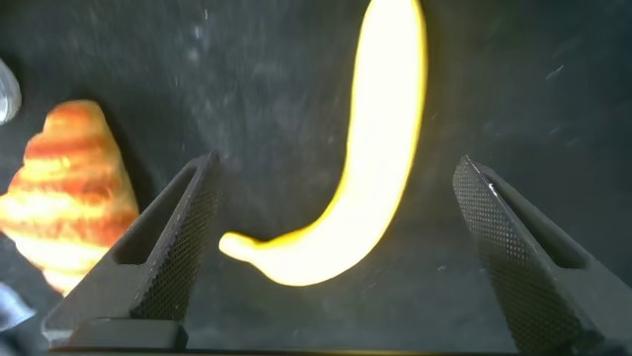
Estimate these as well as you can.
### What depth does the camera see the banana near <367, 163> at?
Its depth is about 16.9 centimetres.

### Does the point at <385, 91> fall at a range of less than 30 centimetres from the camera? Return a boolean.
true

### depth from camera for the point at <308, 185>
About 20.1 centimetres from the camera.

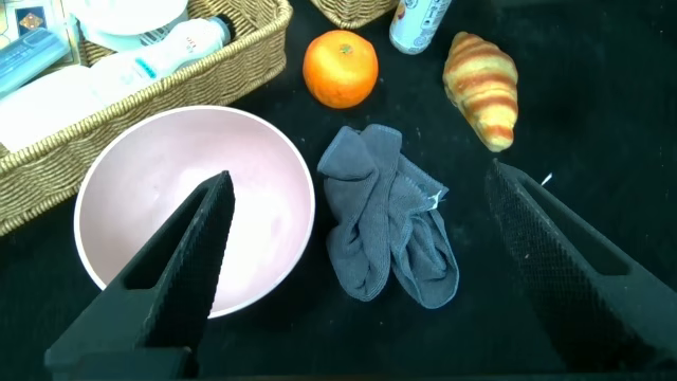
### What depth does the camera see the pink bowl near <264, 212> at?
Its depth is about 28.5 centimetres.

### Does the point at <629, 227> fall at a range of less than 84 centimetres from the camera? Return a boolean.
true

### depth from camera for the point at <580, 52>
About 45.1 centimetres from the camera.

